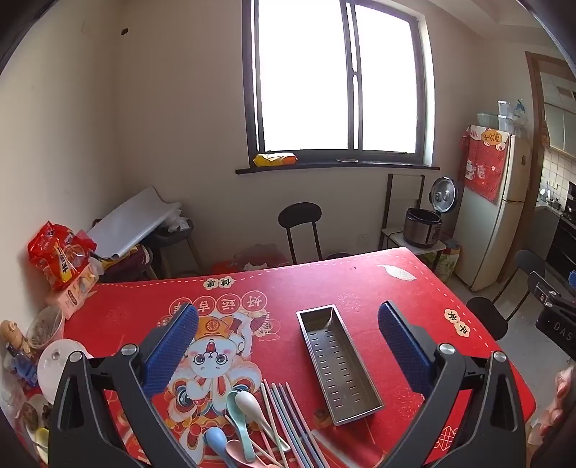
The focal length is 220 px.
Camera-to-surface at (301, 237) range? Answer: About 5.0 ft.
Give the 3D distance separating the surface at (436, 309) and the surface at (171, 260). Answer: About 4.7 ft.
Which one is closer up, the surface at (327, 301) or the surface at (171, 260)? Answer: The surface at (327, 301).
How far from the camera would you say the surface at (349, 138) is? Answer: About 4.5 ft.
